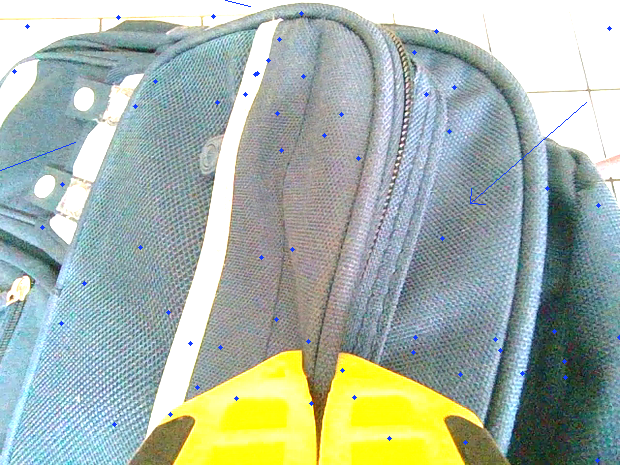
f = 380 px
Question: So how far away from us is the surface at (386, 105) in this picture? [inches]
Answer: Around 3.6 inches

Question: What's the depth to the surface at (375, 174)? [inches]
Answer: Around 3.4 inches

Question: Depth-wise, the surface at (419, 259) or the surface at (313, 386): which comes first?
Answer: The surface at (313, 386)

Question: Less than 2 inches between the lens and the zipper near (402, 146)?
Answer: No

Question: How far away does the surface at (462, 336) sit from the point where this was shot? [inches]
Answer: Around 3.7 inches

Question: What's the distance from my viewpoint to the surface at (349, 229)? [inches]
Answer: Around 3.4 inches

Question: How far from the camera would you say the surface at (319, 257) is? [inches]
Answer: Around 3.6 inches

